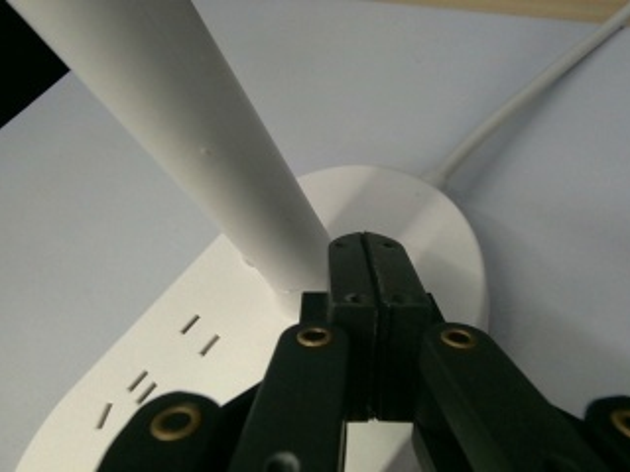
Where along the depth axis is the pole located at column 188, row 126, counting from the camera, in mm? 74
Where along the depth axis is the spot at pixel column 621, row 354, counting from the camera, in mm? 123
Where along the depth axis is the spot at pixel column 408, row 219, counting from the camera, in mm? 138
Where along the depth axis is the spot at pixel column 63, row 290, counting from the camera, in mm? 228
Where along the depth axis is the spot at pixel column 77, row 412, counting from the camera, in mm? 143
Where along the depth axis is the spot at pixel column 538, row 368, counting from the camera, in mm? 129
